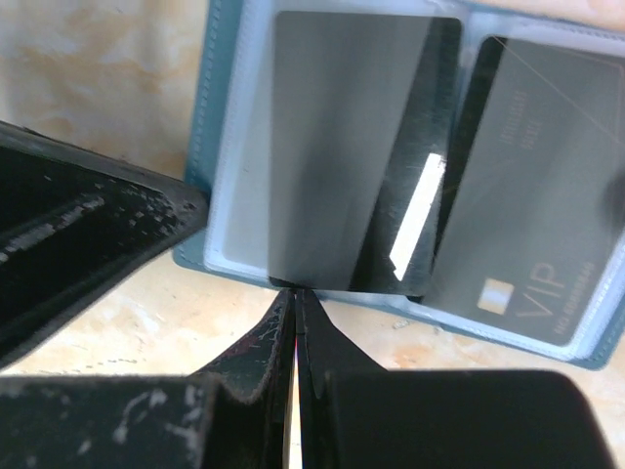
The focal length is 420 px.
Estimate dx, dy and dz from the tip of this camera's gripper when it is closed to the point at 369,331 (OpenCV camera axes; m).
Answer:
(0.027, 0.016, 0.013)

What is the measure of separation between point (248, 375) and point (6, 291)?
7.0cm

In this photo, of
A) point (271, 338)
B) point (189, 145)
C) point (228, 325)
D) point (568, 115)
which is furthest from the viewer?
point (228, 325)

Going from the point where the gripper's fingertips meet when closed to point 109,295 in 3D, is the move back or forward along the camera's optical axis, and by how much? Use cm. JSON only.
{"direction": "forward", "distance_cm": 2.5}

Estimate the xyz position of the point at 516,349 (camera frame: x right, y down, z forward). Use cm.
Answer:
(7.5, 4.2, 15.5)

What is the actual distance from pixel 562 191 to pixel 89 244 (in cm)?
13.6

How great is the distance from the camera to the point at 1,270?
10.0cm

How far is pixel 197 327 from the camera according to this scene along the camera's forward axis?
0.17 m

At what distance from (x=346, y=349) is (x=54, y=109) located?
0.14 m

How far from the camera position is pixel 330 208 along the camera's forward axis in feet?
0.44

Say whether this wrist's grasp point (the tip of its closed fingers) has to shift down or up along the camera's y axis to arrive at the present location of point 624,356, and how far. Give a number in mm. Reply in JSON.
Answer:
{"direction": "down", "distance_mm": 22}

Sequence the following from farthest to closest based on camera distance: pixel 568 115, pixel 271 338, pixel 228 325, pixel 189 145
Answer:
pixel 228 325
pixel 189 145
pixel 568 115
pixel 271 338

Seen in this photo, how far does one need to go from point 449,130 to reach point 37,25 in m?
0.14

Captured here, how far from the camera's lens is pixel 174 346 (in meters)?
0.17

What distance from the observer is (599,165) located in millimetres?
120

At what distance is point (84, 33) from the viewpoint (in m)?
0.14

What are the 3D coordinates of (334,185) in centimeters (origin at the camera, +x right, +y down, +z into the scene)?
(0.7, -1.5, 13.3)

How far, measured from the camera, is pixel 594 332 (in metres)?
0.14

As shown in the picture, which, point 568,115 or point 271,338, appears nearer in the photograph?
point 271,338

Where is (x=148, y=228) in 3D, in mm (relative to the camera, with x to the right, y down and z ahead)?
(-49, -2, 127)

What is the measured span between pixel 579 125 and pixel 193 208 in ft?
0.38

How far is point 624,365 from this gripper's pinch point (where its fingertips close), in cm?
12.1

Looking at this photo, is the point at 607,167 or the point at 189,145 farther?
the point at 189,145

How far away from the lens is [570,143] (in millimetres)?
120

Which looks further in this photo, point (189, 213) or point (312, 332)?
point (189, 213)

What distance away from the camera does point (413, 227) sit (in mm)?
133

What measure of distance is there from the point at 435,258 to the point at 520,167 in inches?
1.44
